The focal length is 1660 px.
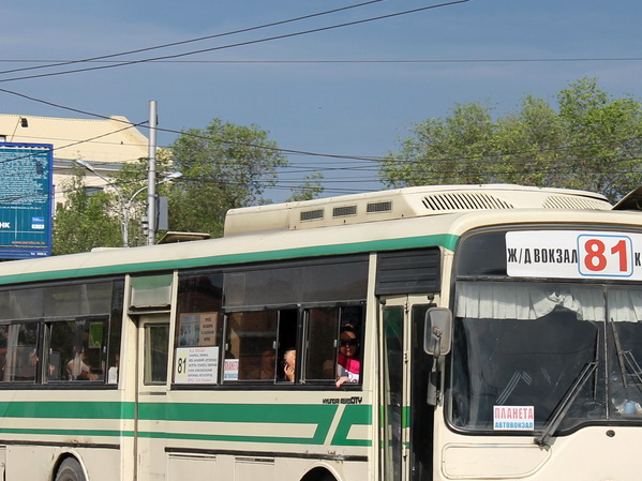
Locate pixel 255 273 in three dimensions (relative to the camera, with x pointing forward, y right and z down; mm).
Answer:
(13116, -516, 263)

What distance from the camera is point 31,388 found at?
16177 mm

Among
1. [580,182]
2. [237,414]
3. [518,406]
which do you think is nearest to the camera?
[518,406]

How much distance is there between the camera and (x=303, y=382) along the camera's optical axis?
1229 cm

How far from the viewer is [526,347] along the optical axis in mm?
10859

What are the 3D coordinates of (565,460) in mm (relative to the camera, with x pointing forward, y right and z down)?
(10705, 1591, 1430)

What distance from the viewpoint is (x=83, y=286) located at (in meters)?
15.6

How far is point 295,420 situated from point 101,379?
324cm

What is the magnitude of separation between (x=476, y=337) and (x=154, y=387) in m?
4.25

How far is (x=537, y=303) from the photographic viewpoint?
11.0 m

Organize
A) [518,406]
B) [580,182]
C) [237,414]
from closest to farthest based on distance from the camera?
[518,406], [237,414], [580,182]

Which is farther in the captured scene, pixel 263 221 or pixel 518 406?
pixel 263 221

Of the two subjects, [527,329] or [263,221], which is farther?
[263,221]

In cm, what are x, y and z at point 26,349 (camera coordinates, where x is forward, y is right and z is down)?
(1638, -290, 108)

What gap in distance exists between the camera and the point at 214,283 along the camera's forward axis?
13.6 m

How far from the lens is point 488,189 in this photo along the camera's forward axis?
39.6 feet

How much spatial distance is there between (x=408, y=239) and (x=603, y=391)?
1707 mm

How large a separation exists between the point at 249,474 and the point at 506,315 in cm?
291

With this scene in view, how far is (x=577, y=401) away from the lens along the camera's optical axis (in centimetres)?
1083

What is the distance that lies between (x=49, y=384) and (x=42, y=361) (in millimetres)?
305

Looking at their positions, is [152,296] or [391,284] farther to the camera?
[152,296]

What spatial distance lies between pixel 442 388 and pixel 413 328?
0.65m

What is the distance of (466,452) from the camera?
10604 mm
